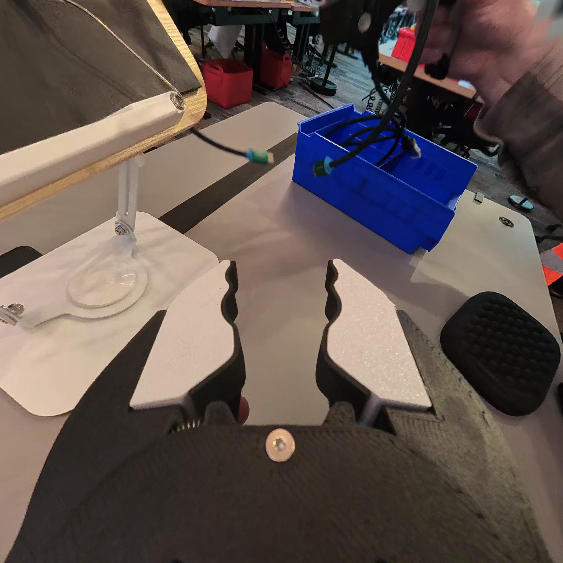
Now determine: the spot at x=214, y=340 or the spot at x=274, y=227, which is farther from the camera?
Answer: spot at x=274, y=227
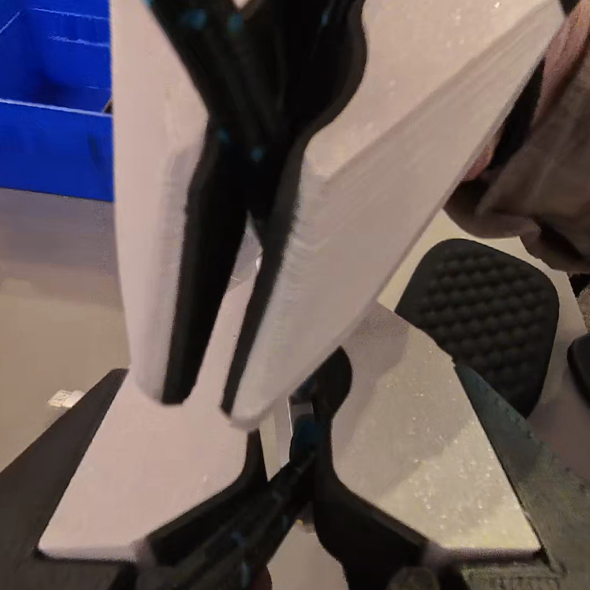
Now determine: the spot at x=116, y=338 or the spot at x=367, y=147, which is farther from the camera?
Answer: spot at x=116, y=338
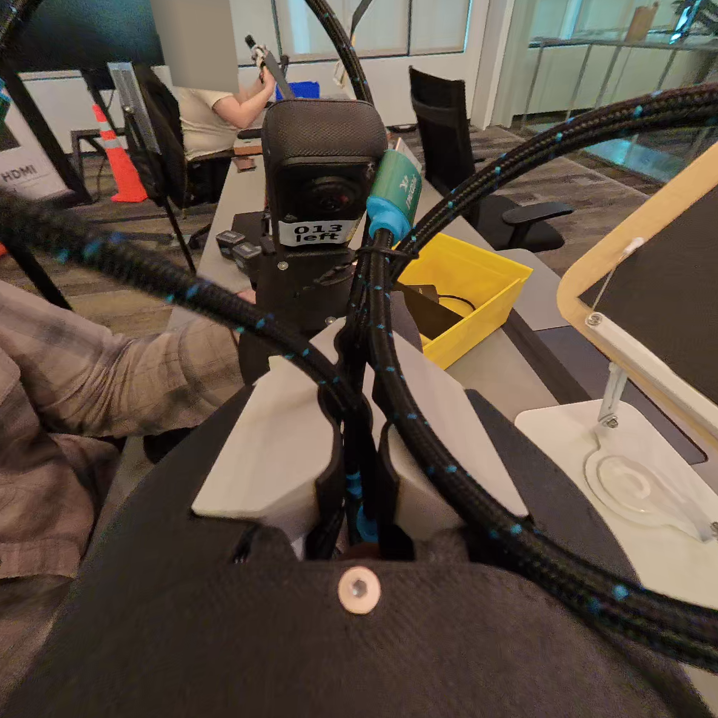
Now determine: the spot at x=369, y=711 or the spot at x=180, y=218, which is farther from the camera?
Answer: spot at x=180, y=218
